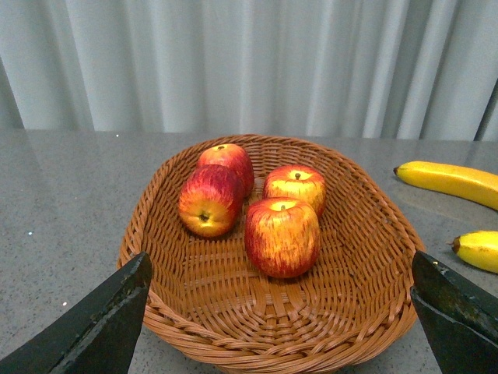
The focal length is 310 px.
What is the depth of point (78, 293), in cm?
27.9
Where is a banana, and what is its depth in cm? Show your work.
Position in the image: (469, 183)
Opposite edges: (444, 193), (452, 165)
Size in the image = √((452 - 444)² + (193 - 165)²) = 29 px
Actual size ≈ 4.1 cm
Depth = focal length × actual size / size in the image = 310 × 4.1 / 29 = 43.8 cm
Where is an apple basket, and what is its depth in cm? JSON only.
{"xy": [234, 319], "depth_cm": 24.4}
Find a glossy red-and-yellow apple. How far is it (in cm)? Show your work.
Position in the image: (232, 156)
Opposite edges: (208, 149), (253, 178)
Size in the image = √((253 - 208)² + (178 - 149)²) = 54 px
Actual size ≈ 6.6 cm
Depth = focal length × actual size / size in the image = 310 × 6.6 / 54 = 37.9 cm
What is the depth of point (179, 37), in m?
0.581
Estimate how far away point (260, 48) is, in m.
0.584
